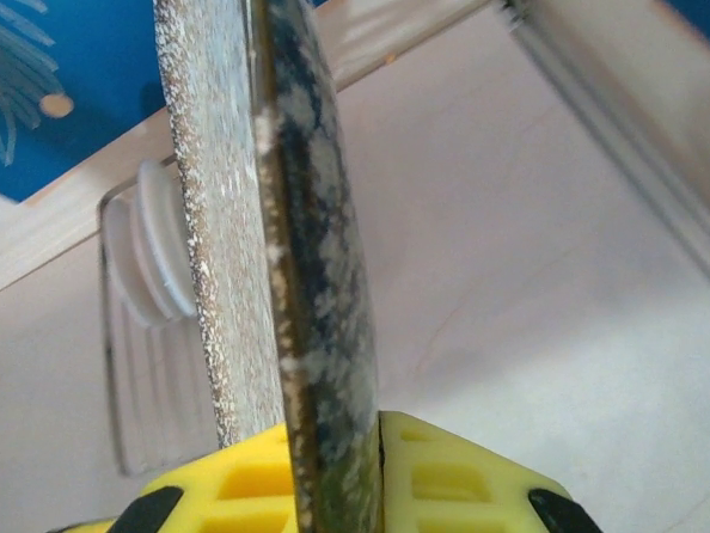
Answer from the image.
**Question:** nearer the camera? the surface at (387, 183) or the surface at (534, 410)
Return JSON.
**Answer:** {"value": "surface at (534, 410)"}

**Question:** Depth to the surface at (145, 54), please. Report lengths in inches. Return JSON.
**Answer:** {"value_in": 23.2}

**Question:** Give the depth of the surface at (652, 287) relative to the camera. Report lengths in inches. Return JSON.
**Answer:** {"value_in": 18.8}

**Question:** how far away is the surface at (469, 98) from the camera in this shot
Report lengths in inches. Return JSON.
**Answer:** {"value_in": 24.9}

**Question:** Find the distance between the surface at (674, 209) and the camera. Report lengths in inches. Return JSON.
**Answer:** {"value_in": 19.8}

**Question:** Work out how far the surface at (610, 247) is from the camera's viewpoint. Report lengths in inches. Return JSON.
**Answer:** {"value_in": 19.9}

